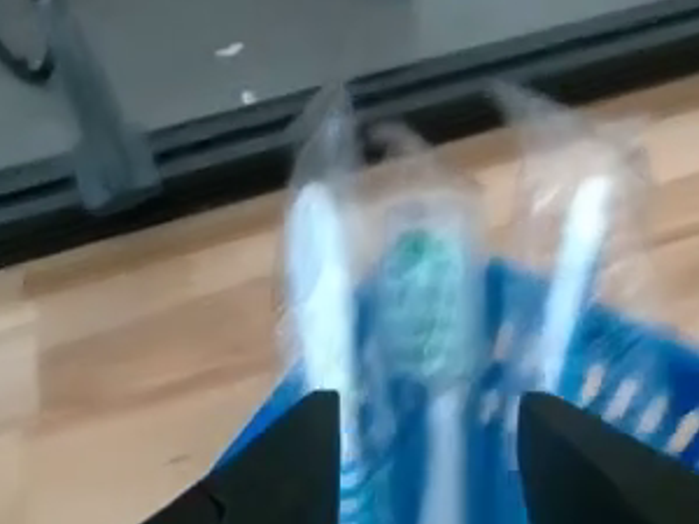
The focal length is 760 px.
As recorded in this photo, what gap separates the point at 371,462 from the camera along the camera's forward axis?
0.138 meters

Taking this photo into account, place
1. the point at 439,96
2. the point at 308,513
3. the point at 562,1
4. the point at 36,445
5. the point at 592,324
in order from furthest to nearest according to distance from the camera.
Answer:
1. the point at 562,1
2. the point at 439,96
3. the point at 36,445
4. the point at 592,324
5. the point at 308,513

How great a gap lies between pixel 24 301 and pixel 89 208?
0.041 m

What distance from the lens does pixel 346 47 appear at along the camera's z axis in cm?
168.3

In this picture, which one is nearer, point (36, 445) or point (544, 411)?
point (544, 411)

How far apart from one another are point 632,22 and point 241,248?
16.3 cm

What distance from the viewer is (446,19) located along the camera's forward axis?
1.721m

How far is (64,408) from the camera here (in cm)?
21.8

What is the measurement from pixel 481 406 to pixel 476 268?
0.029 meters

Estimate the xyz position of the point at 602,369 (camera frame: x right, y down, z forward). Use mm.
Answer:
(50, 21, 147)

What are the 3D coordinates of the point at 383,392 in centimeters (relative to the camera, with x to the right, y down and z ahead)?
(0.7, 2.5, 14.4)

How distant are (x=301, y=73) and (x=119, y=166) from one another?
4.730 feet

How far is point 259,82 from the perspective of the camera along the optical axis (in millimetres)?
1619

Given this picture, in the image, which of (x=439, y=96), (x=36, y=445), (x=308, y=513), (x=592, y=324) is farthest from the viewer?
(x=439, y=96)

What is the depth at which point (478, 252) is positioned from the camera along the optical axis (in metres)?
0.156

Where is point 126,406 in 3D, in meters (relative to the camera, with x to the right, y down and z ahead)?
(-0.064, 0.042, 0.217)

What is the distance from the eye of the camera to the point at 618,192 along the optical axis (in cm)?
15.4

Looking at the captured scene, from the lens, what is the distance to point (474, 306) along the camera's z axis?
0.149 meters

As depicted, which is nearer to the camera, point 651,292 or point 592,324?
point 592,324

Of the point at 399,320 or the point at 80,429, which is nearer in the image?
the point at 399,320

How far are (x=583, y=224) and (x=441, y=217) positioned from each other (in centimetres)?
2.9

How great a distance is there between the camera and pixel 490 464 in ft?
0.448

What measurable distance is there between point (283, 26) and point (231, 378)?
1.622 m
